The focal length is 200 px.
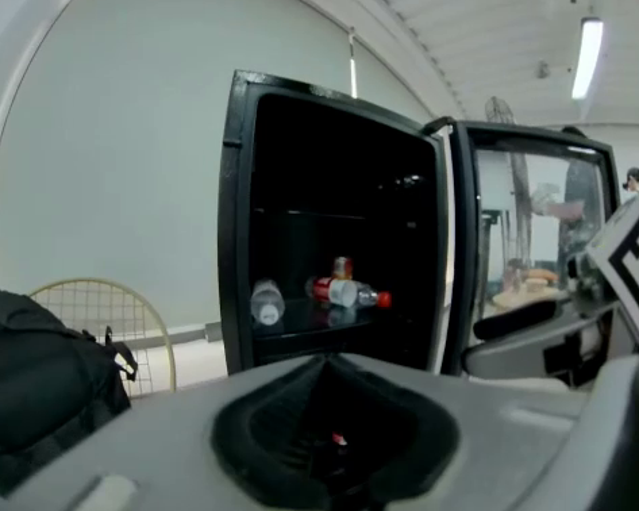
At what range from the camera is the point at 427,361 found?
0.348 metres

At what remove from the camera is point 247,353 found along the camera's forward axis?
22.0 cm

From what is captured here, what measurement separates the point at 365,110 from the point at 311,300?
0.440 m

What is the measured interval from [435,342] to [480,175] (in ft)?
1.051

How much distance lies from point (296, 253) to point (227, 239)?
33.2 centimetres

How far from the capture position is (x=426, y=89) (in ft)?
6.117

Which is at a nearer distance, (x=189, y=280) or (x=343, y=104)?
(x=343, y=104)

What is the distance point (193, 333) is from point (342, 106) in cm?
94.1

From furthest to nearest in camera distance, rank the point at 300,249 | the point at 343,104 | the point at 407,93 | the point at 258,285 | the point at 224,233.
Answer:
the point at 407,93 → the point at 300,249 → the point at 258,285 → the point at 343,104 → the point at 224,233

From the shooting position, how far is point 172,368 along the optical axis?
1.106ft

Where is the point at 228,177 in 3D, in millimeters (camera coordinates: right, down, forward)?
(-100, -86, 207)

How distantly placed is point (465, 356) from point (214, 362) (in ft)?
2.604

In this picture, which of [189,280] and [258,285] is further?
[189,280]

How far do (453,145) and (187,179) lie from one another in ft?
2.802

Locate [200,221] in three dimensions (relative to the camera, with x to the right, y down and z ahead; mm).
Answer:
(-473, -138, 740)

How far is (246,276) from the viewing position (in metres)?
0.219

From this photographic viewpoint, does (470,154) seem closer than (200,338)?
Yes

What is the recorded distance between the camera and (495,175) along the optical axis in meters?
0.286

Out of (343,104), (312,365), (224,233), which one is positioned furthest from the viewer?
(343,104)

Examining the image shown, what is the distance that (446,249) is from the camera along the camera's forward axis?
0.342m

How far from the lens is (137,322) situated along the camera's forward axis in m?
0.591

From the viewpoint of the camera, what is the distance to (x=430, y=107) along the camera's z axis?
2058 mm

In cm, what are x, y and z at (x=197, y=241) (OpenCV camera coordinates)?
(-48.3, -5.7, 73.9)
